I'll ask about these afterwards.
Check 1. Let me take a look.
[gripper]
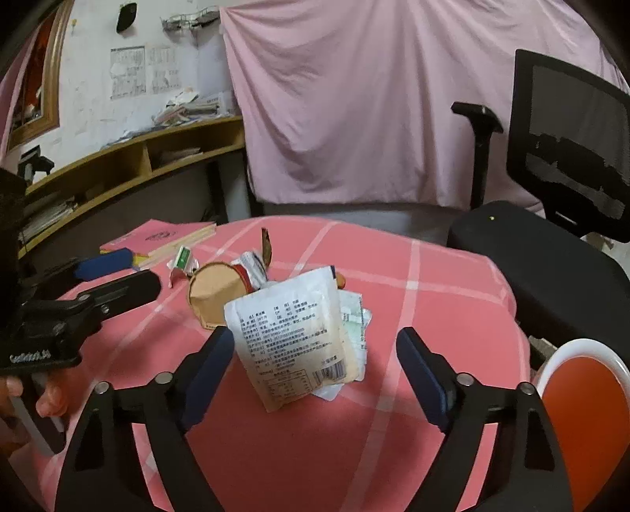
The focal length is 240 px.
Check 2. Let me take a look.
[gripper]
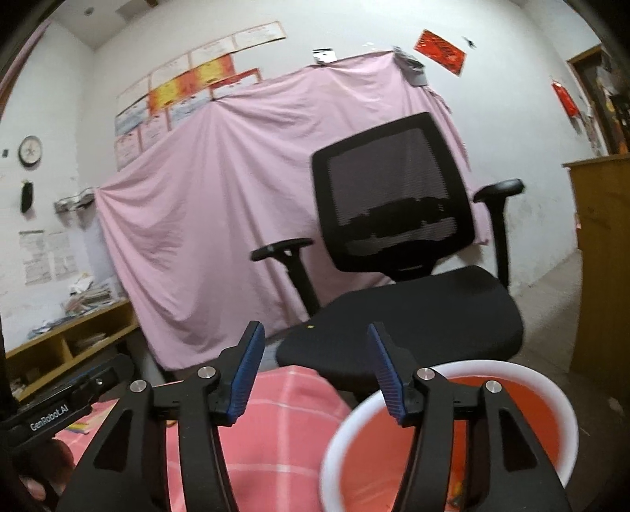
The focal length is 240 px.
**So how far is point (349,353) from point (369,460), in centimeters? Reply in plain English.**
approx 21.4 cm

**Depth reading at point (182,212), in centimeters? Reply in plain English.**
I'd estimate 99.8 cm.

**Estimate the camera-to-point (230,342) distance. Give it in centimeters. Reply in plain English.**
Maybe 106.3 cm.

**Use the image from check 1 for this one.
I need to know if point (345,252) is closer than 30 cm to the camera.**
Yes

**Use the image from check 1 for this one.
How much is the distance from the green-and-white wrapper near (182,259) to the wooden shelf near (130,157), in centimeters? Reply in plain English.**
Straight line: 72.4 cm.

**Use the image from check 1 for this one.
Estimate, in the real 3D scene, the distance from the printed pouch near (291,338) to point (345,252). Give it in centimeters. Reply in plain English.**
approx 14.1 cm

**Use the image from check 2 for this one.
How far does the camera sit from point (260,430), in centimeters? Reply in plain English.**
Point (260,430) sits about 22.1 cm away.

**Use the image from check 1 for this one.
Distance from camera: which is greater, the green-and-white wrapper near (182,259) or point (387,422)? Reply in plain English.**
The green-and-white wrapper near (182,259) is farther.

